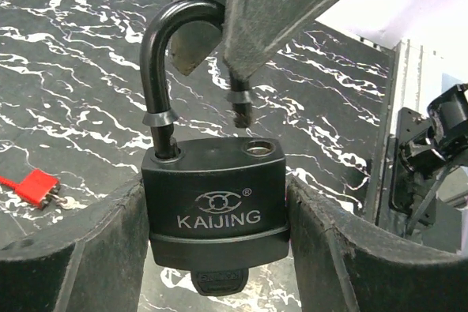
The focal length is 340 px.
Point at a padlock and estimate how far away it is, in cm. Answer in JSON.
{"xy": [213, 178], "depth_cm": 11.8}
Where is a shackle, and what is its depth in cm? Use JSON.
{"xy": [188, 10], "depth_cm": 10.9}
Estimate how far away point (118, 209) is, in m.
0.10
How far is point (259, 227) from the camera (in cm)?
12.7
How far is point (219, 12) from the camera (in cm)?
11.7
